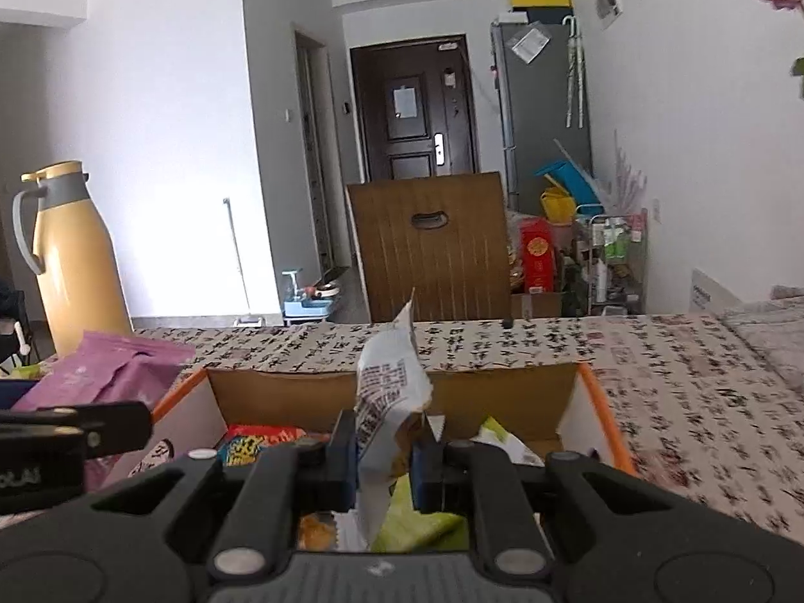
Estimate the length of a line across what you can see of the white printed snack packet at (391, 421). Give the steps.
Actual span ≈ 1.8 cm
Opposite edges: (356, 420), (424, 423)
Apparent span = √((424 - 356)² + (423 - 420)²) = 68 px
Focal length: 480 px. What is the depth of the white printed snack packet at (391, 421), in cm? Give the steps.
Distance = focal length × actual span / apparent span = 480 × 1.8 / 68 = 12.7 cm
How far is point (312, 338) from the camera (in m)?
0.655
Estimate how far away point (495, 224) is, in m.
1.176
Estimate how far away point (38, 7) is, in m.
2.112
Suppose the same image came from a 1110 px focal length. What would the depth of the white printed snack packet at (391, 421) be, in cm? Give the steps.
Distance = focal length × actual span / apparent span = 1110 × 1.8 / 68 = 29.4 cm
